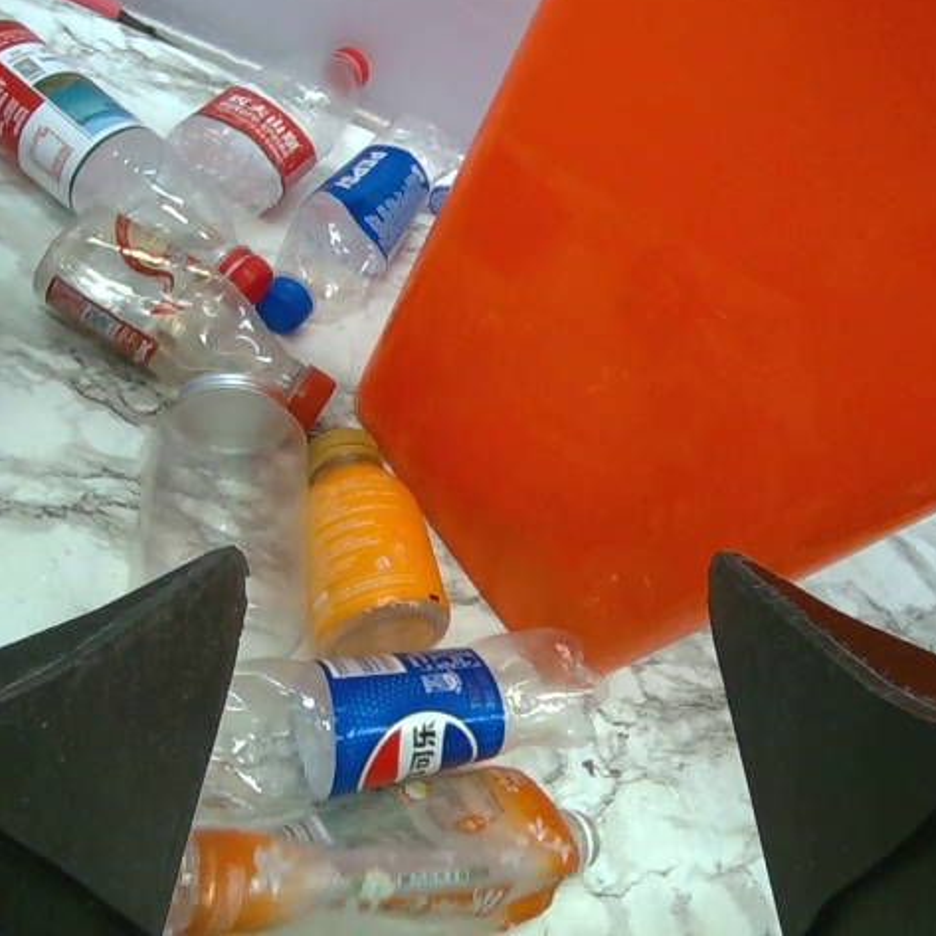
Operator: From the camera's perspective, should a hand pushing the orange juice bottle @ (378, 600) sideways toward the gripper start on its right or left side?
1) left 2) right
Robot: 1
Operator: Would a rightward sideways sweep of the gripper, in the camera's view, be the direction that could clip the orange juice bottle @ (378, 600)?
1) no 2) yes
Robot: 1
